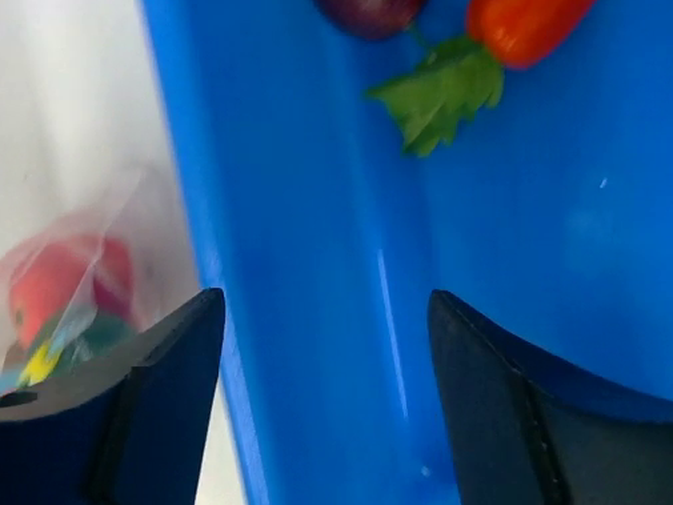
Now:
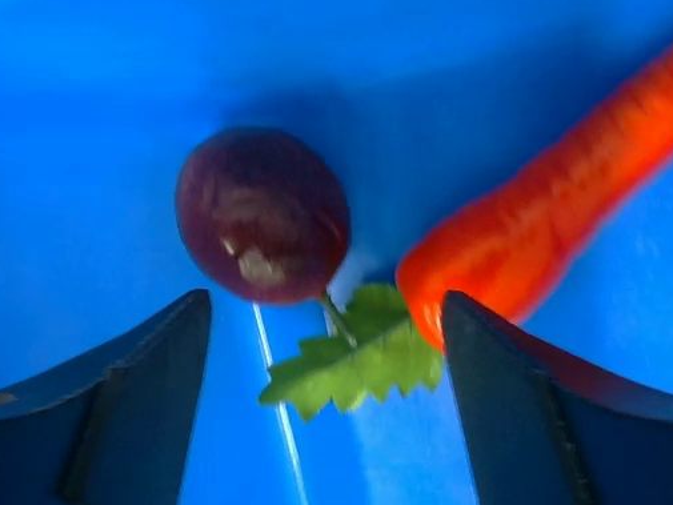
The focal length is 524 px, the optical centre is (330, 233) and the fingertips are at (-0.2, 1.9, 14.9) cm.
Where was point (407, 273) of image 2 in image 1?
[477, 3]
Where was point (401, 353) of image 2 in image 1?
[469, 75]
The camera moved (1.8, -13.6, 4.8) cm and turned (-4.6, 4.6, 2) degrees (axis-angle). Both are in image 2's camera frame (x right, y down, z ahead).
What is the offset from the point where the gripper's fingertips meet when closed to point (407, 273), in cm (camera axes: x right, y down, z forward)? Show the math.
Same point in image 1: (477, 3)
Lens distortion: small
Without the rotation = (477, 3) rotated by (4.6, -4.6, -2) degrees = (428, -49)
Shift in y = -49 − 273 = -322 px
Pixels from centre = -49 − 233 = -282 px
Depth = (focal length × move down − pixels from centre × move ahead) / shift = (524 × (-13.6) − (-282) × 4.8) / (-322) = (-7126.4 − (-1353.6)) / (-322) = -5772.8 / (-322) = 17.9 cm
Right of the camera = (x − centre x) × depth / focal length = (407 − 330) × 17.9 / 524 = 2.6 cm
Down from the camera = (y − centre y) × depth / focal length = (273 − 233) × 17.9 / 524 = 1.4 cm
Offset = (right, down, depth) − fingertips = (2.6, 1.4, 17.9) − (-0.2, 1.9, 14.9) = (2.8, -0.5, 3.0) cm
Between the fingers? no
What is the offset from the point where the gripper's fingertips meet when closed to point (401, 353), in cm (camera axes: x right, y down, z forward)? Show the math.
Same point in image 1: (469, 75)
Lens distortion: small
Without the rotation = (469, 75) rotated by (4.6, -4.6, -2) degrees = (422, 27)
Shift in y = 27 − 353 = -326 px
Pixels from centre = 27 − 233 = -206 px
Depth = (focal length × move down − pixels from centre × move ahead) / shift = (524 × (-13.6) − (-206) × 4.8) / (-326) = (-7126.4 − (-988.8)) / (-326) = -6137.6 / (-326) = 18.8 cm
Right of the camera = (x − centre x) × depth / focal length = (401 − 330) × 18.8 / 524 = 2.5 cm
Down from the camera = (y − centre y) × depth / focal length = (353 − 233) × 18.8 / 524 = 4.3 cm
Offset = (right, down, depth) − fingertips = (2.5, 4.3, 18.8) − (-0.2, 1.9, 14.9) = (2.7, 2.4, 3.9) cm
Between the fingers? no
